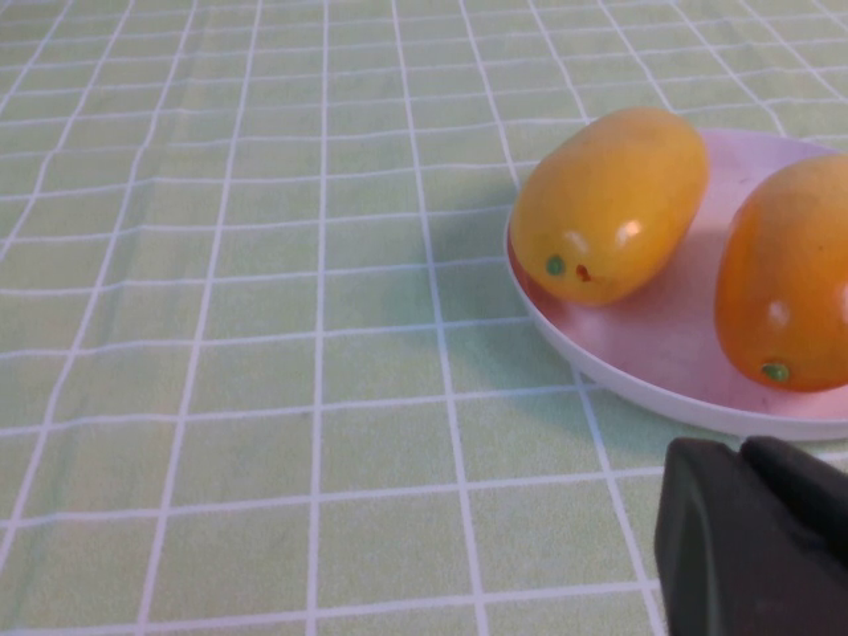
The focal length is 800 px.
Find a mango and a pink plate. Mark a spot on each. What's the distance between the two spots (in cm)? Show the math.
Mango: at (610, 202), depth: about 27.0 cm
Pink plate: at (663, 338), depth: about 30.1 cm
Difference across the image: about 5.4 cm
Depth difference = 30.1 - 27.0 = 3.1 cm
Straight-line distance = sqrt(difference across the image^2 + depth difference^2) = sqrt(5.4^2 + 3.1^2) = 6.2 cm
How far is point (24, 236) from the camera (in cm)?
37.2
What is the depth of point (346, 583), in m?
0.23
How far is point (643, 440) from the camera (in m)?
0.27
